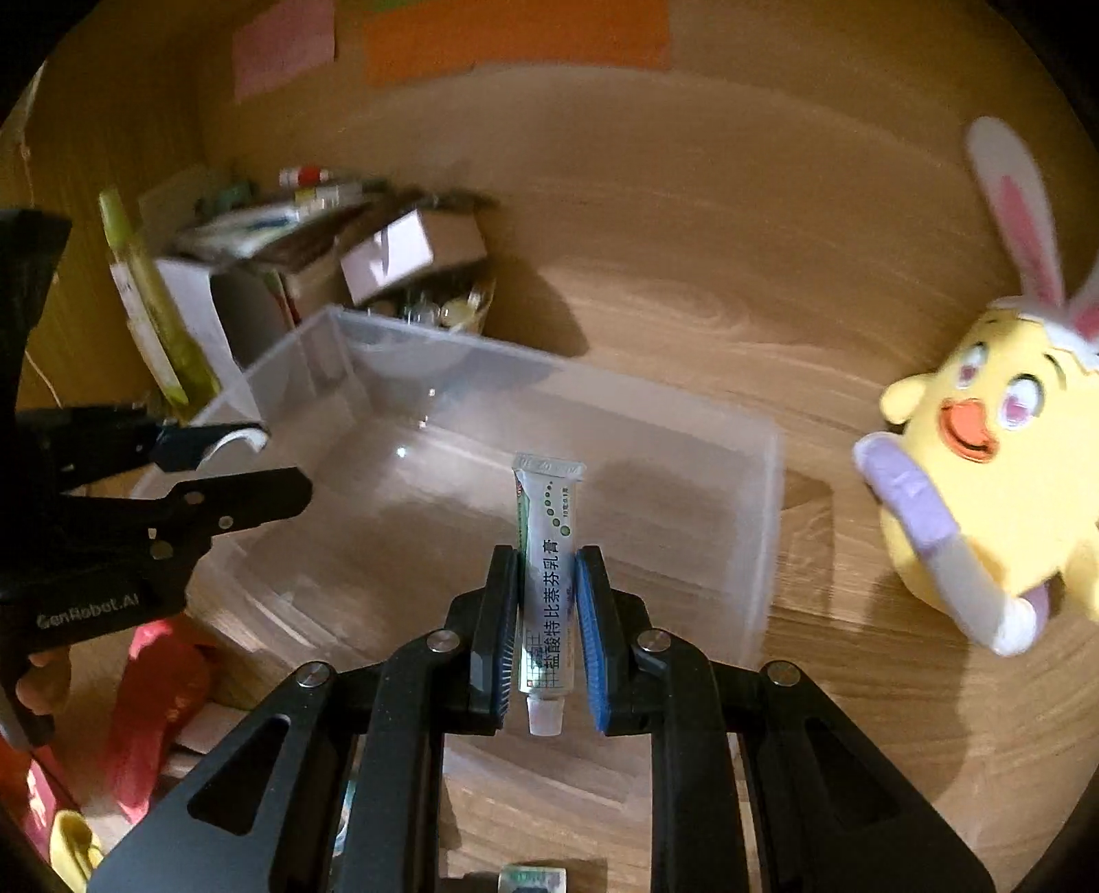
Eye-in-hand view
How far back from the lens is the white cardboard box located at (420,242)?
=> 216mm.
